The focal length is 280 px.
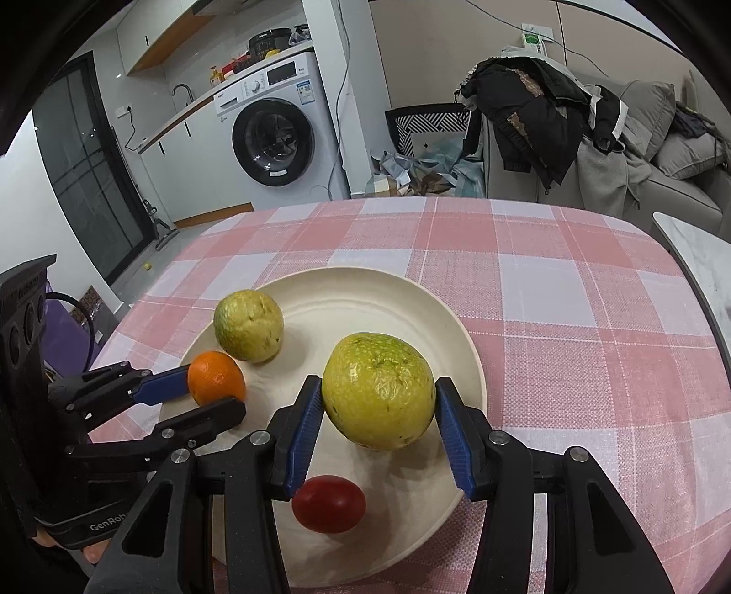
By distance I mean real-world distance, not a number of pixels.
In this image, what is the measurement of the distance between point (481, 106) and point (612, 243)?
68.9 centimetres

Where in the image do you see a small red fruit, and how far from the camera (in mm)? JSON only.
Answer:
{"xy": [329, 503], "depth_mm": 86}

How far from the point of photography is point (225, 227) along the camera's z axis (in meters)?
0.373

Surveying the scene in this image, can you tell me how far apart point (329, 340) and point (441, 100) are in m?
1.428

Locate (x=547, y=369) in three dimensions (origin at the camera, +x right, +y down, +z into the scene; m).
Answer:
(0.098, 0.031, 0.138)

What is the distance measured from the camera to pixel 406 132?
119.4 centimetres

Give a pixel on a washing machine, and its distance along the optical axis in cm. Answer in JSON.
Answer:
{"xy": [274, 137], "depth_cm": 102.1}

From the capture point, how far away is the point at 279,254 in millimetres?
272

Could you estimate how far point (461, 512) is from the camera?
0.098m

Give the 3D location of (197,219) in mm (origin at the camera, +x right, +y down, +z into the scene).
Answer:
(-1169, -629, 1474)

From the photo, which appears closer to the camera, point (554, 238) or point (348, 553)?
point (348, 553)

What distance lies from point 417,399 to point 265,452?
2.24 inches

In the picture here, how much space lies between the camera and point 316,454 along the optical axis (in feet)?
0.424

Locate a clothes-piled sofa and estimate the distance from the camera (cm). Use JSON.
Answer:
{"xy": [548, 105], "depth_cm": 50.1}

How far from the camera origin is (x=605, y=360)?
13.0 cm

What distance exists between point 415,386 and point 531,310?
4.51 inches

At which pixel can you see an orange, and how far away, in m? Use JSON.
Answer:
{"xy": [215, 377], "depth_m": 0.134}

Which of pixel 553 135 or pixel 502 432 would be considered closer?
pixel 502 432

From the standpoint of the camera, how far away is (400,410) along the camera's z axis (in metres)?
0.097

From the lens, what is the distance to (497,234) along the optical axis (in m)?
0.232

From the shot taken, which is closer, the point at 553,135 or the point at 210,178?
the point at 553,135

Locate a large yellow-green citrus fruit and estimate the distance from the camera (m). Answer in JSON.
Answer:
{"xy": [379, 389], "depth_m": 0.099}

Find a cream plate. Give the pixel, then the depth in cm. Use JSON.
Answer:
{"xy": [366, 297], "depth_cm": 19.1}
